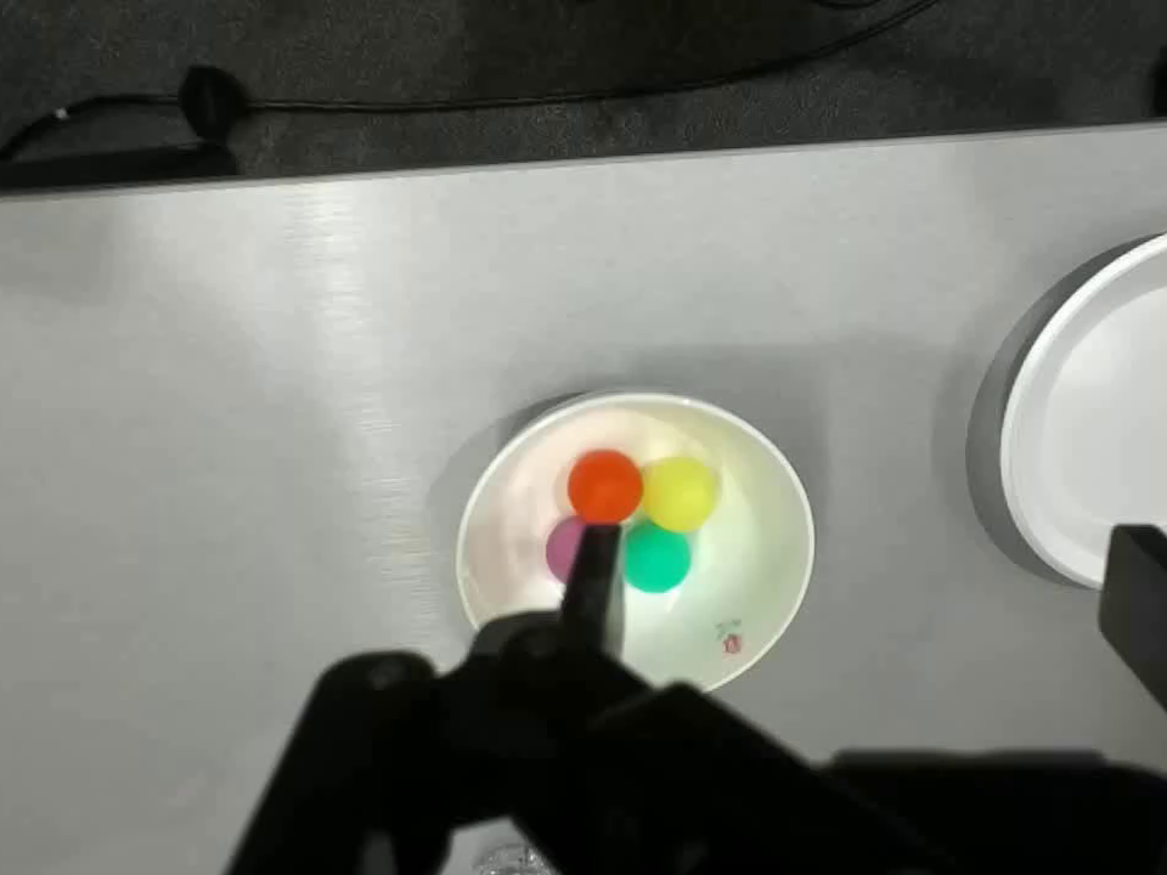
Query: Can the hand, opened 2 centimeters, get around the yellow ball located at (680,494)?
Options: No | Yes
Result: No
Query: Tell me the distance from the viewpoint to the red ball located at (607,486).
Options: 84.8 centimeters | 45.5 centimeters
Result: 45.5 centimeters
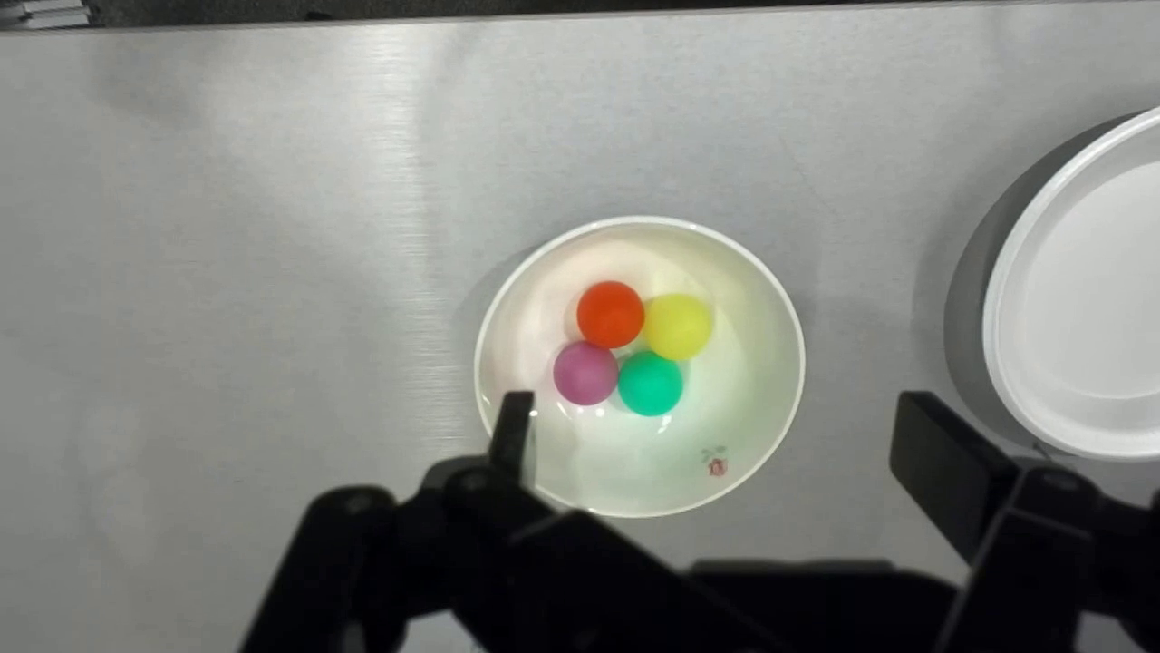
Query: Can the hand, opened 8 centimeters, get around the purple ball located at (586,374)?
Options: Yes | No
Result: Yes
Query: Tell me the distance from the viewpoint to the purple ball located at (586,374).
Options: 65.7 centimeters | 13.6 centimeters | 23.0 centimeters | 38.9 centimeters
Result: 38.9 centimeters
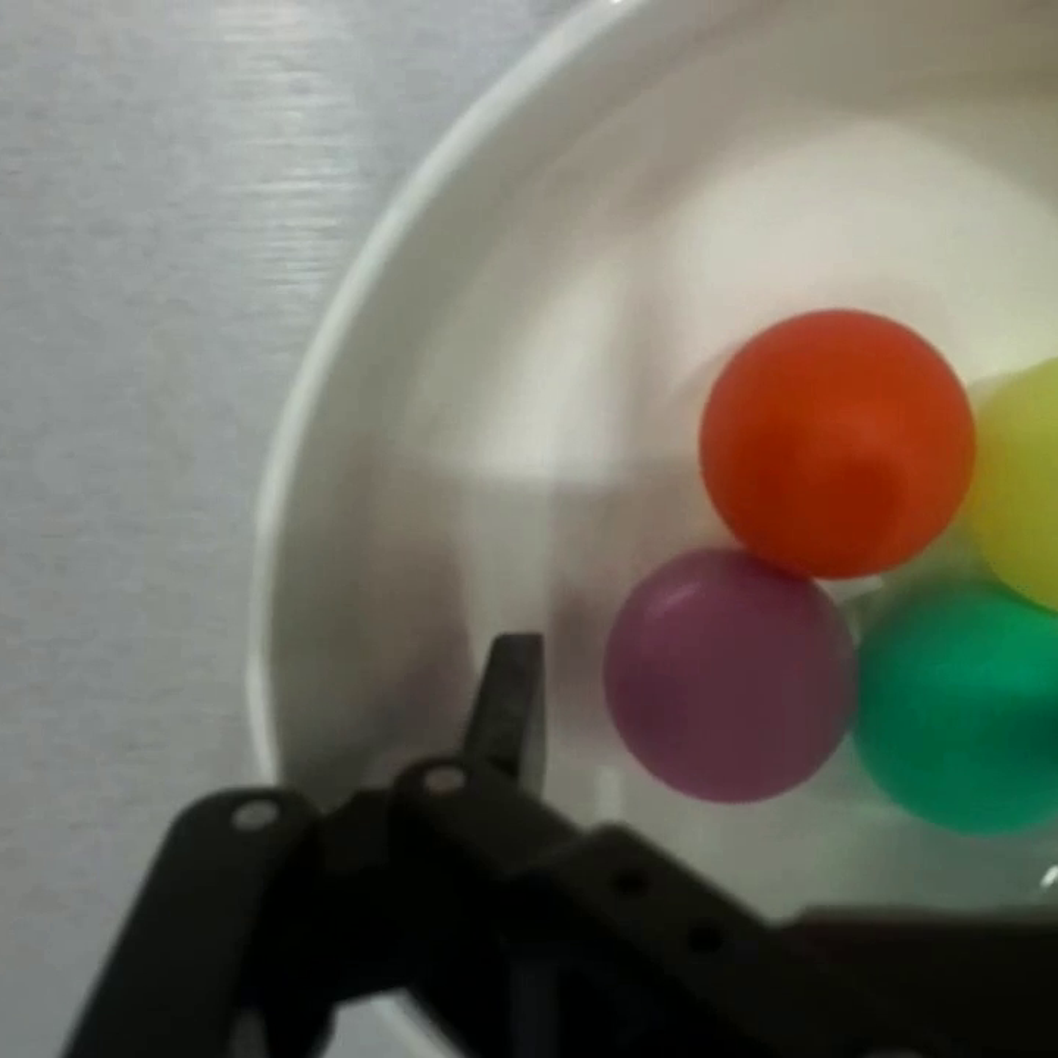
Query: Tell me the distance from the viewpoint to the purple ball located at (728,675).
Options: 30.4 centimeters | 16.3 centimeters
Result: 16.3 centimeters
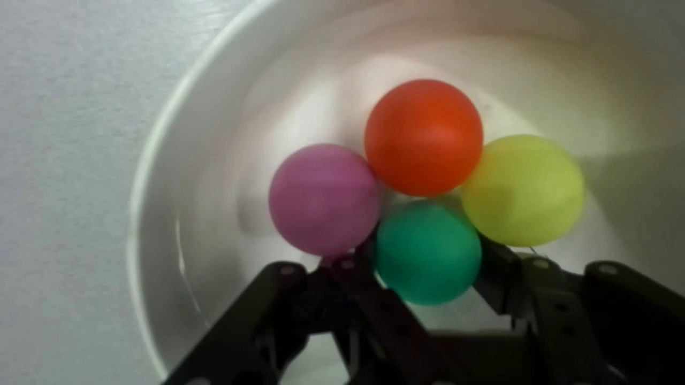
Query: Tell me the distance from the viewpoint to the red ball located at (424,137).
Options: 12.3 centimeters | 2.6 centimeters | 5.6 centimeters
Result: 12.3 centimeters
